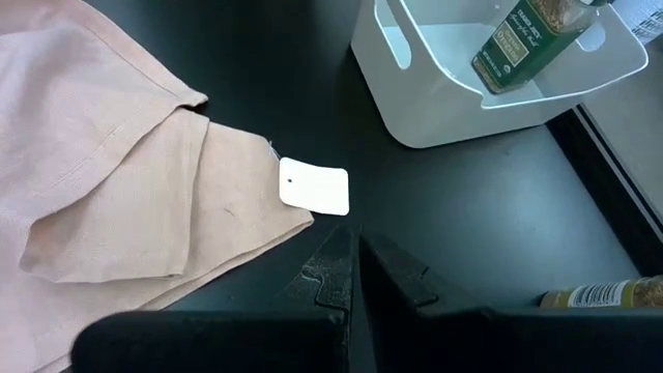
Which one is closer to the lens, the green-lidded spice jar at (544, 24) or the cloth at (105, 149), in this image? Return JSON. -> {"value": "cloth"}
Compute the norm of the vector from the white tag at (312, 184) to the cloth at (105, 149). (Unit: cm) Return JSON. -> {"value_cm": 12.3}
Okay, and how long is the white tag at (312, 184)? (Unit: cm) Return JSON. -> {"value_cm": 4.7}
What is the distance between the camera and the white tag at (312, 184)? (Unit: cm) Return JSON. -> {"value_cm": 22.5}
